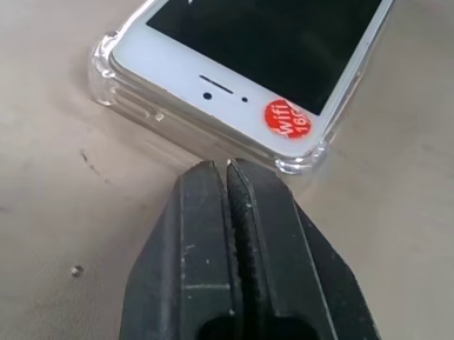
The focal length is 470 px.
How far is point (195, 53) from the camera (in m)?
0.111
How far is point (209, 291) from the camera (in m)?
0.060
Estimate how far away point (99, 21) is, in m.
0.128
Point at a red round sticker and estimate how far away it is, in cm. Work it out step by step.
Position in the image: (285, 119)
Edges: (266, 105), (305, 135)
Size in the image = √((305 - 266)² + (135 - 105)²) = 49 px
Actual size ≈ 1.1 cm
Distance = focal length × actual size / size in the image = 470 × 1.1 / 49 = 10.6 cm
